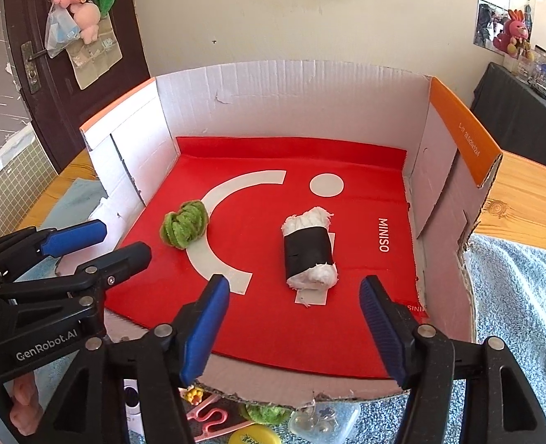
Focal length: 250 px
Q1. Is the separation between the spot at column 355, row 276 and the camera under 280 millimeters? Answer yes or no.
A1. Yes.

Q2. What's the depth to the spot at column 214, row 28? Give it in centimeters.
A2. About 99.1 centimeters.

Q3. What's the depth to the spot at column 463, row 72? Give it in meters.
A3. About 0.738 meters.

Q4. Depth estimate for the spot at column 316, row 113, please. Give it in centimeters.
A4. About 22.7 centimeters.

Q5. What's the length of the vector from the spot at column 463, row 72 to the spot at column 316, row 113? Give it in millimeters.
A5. About 1090 millimeters.

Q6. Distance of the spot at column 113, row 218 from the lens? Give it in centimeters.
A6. About 21.6 centimeters.

